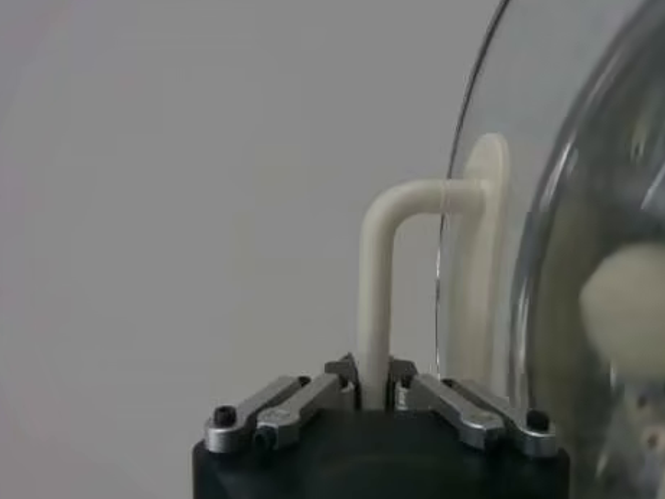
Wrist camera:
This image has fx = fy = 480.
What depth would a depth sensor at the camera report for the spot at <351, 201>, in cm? 50.3 centimeters.
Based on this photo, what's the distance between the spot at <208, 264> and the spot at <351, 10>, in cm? 30.2 centimeters.
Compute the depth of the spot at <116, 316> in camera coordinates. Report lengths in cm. 53.0 centimeters.
